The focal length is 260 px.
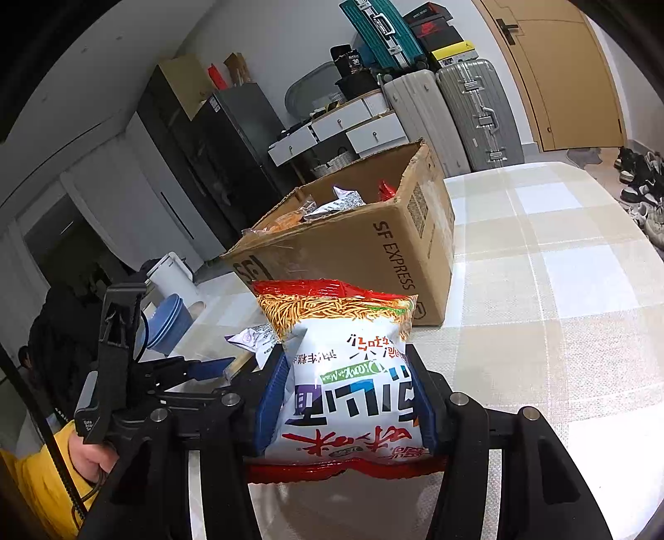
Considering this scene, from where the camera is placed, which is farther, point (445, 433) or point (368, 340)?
point (368, 340)

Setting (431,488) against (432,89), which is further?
(432,89)

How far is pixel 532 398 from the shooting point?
110mm

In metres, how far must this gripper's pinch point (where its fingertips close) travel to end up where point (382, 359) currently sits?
0.04

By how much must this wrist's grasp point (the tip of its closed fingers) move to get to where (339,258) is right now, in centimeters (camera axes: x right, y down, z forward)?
(-0.4, -5.8, 5.2)

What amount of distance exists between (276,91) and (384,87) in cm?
123.7

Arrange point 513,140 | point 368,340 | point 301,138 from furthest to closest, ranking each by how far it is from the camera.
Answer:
point 301,138 > point 513,140 > point 368,340

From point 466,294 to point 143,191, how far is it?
403.2 cm

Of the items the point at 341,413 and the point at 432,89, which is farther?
the point at 432,89

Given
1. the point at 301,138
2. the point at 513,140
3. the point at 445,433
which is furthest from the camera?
the point at 301,138

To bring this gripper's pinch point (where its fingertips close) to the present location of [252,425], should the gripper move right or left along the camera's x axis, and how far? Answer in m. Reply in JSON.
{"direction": "left", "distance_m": 0.028}

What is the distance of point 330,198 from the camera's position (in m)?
0.34

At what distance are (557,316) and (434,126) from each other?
1.52 m

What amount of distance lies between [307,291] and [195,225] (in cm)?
352.1

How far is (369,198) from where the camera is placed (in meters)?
0.31

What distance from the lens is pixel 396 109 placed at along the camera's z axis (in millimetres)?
1242

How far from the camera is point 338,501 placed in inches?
4.75

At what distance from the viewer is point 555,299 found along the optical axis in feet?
0.47

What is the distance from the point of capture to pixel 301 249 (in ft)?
0.64

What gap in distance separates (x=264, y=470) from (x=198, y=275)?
12.225 ft

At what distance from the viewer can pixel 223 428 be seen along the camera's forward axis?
59 mm

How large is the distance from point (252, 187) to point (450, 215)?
2243 millimetres

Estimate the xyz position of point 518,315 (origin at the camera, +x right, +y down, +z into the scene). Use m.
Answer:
(0.129, 0.021, 0.156)

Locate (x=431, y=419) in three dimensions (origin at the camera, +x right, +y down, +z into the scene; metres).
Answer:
(0.027, 0.040, 0.068)

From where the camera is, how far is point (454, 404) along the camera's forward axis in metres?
0.07

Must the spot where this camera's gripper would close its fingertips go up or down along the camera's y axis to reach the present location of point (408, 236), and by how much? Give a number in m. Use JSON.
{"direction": "up", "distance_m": 0.067}

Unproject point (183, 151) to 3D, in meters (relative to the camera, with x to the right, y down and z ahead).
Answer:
(-1.752, -1.486, 2.076)
